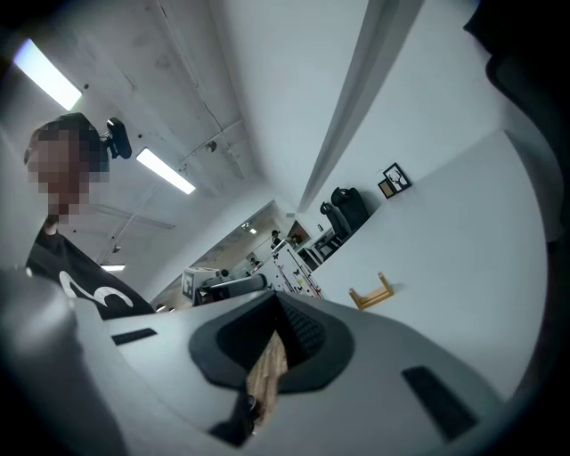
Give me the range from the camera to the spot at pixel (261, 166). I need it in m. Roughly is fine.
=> 2.8
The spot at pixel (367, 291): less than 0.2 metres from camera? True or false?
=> False
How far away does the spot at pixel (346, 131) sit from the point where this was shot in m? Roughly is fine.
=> 0.9
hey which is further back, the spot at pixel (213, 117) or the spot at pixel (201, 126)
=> spot at pixel (201, 126)
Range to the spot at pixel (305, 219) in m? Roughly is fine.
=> 3.0
